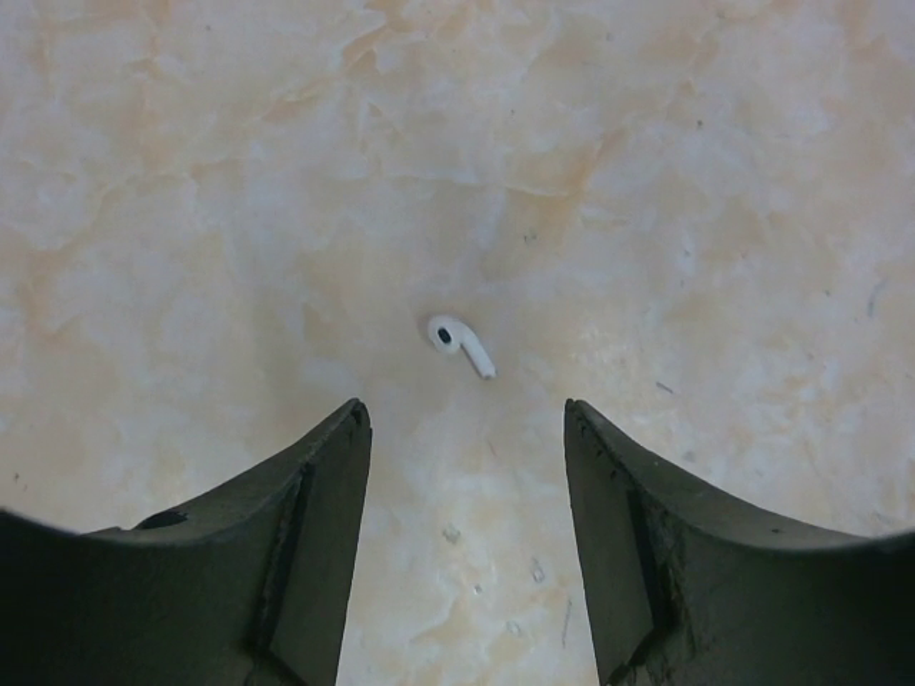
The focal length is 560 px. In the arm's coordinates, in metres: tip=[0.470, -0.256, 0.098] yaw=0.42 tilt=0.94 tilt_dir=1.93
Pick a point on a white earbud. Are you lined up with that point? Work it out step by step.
White earbud: pixel (461, 343)
Where the gripper would land, going straight down: (455, 403)
Offset right in the image ≈ 0.002 m
Offset up in the image ≈ 0.023 m
Image right, in the arm's axes = (cos(yaw), sin(yaw)) = (cos(0.42), sin(0.42)) = (0.913, 0.408)
Image up, in the arm's axes = (-sin(yaw), cos(yaw)) = (-0.408, 0.913)
Move = offset right × image right + offset up × image up = 0.002 × (0.913, 0.408) + 0.023 × (-0.408, 0.913) = (-0.008, 0.022) m
New position = tip + move = (0.470, -0.256) + (-0.008, 0.022) = (0.462, -0.234) m
Distance to move = √((-0.008)² + 0.022²) = 0.023 m
Lined up (within 0.02 m)? 0.023 ≥ 0.02, so no
